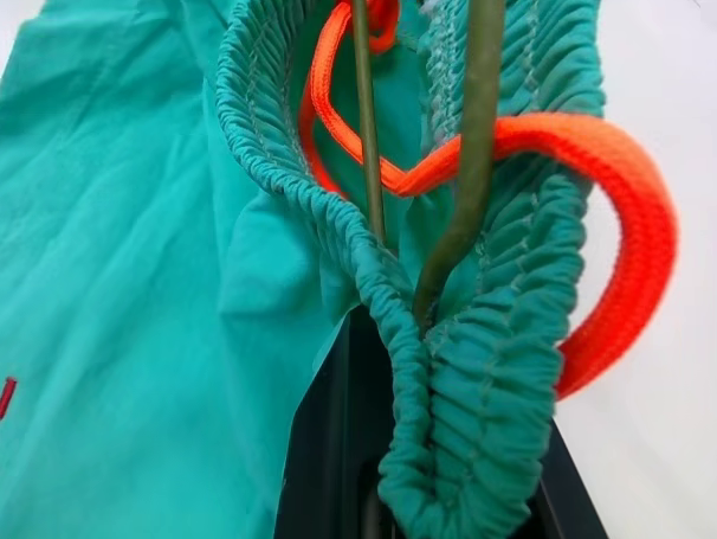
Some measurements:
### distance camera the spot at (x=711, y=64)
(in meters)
Approximately 0.222 m

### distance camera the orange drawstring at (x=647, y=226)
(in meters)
Approximately 0.055 m

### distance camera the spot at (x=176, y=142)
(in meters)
Approximately 0.163 m

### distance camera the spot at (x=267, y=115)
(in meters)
Approximately 0.116 m

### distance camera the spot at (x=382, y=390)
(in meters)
Approximately 0.063 m

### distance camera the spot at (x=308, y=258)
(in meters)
Approximately 0.111 m

